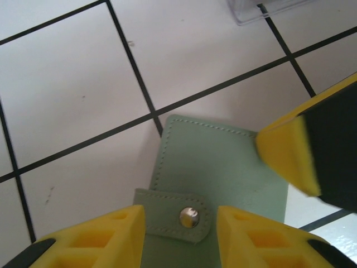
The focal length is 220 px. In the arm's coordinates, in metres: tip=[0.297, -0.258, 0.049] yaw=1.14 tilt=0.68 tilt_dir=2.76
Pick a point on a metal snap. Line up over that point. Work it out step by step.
Metal snap: at (190, 217)
Where the gripper would land: (182, 209)
Error right in the image ≈ 0.004 m
Error up in the image ≈ -0.004 m
Image right, in the arm's axes = (cos(yaw), sin(yaw)) = (cos(1.14), sin(1.14)) = (0.418, 0.909)
Image up, in the arm's axes = (-sin(yaw), cos(yaw)) = (-0.909, 0.418)
Move = error right * image right + error up * image up = 0.004 * (0.418, 0.909) + (-0.004) * (-0.909, 0.418) = (0.005, 0.002) m
Goal = tip + move = (0.297, -0.258) + (0.005, 0.002) = (0.302, -0.256) m
Distance to move = sqrt(0.005^2 + 0.002^2) = 0.005 m
Already lined up (within 0.02 m)? 0.005 < 0.02, so yes
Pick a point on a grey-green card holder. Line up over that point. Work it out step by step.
Grey-green card holder: at (223, 162)
Where the gripper would land: (182, 209)
Error right in the image ≈ 0.023 m
Error up in the image ≈ 0.026 m
Image right, in the arm's axes = (cos(yaw), sin(yaw)) = (cos(1.14), sin(1.14)) = (0.418, 0.909)
Image up, in the arm's axes = (-sin(yaw), cos(yaw)) = (-0.909, 0.418)
Move = error right * image right + error up * image up = 0.023 * (0.418, 0.909) + 0.026 * (-0.909, 0.418) = (-0.014, 0.032) m
Goal = tip + move = (0.297, -0.258) + (-0.014, 0.032) = (0.283, -0.226) m
Distance to move = sqrt((-0.014)^2 + 0.032^2) = 0.035 m
Already lined up (within 0.02 m)? 0.035 >= 0.02, so no
